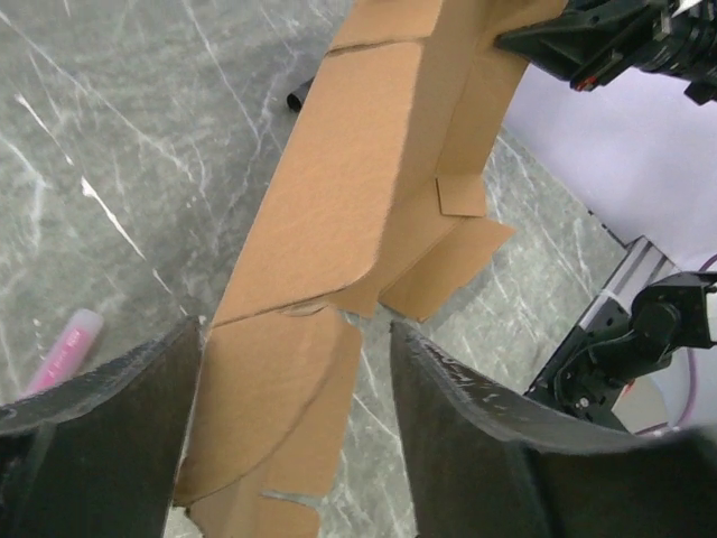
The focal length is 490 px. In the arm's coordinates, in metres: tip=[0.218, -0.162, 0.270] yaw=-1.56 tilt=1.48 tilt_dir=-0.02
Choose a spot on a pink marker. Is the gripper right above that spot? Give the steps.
Pink marker: pixel (65, 358)
Spot straight below the gripper: (290, 332)
Offset right in the image ~ -0.097 m
Offset up in the image ~ 0.072 m, ignoring height (the point only appears below the landing spot because of the viewpoint)
Image right, in the arm's axes = (cos(yaw), sin(yaw)) = (cos(-1.56), sin(-1.56)) = (0.011, -1.000)
Image up, in the arm's axes = (-sin(yaw), cos(yaw)) = (1.000, 0.011)
Move = offset right * image right + offset up * image up = -0.097 * (0.011, -1.000) + 0.072 * (1.000, 0.011) = (0.071, 0.098) m
Target = tip + move = (0.218, -0.162) + (0.071, 0.098) = (0.289, -0.064) m
Length of the move = sqrt(0.071**2 + 0.098**2) = 0.121 m
Lined up (within 0.02 m)? 0.121 >= 0.02, so no
